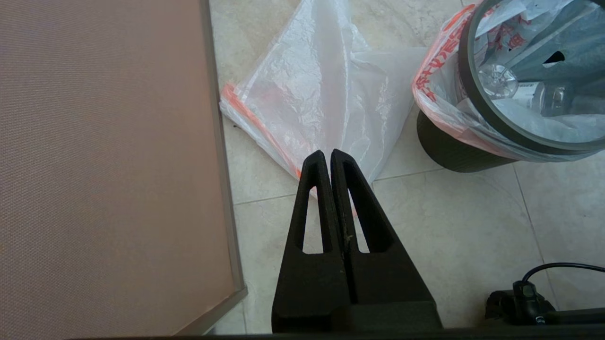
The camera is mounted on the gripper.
Prompt: how about the point at 488,103, is it farther than 0.6 meters from the camera
(a) Yes
(b) No
Response: b

Prompt: how about the point at 414,188, is it farther than 2 meters from the camera
(a) No
(b) Yes
Response: a

Prompt: how about the point at 269,140, is it farther than 1 meter from the camera
(a) Yes
(b) No
Response: b

Prompt: how about the point at 383,193, is it farther than 0.4 meters from the camera
(a) No
(b) Yes
Response: b

Prompt: how about the point at 152,314, is it farther than 0.6 meters from the camera
(a) Yes
(b) No
Response: b

Prompt: how about the point at 144,314, is it farther than 0.5 meters from the camera
(a) No
(b) Yes
Response: a

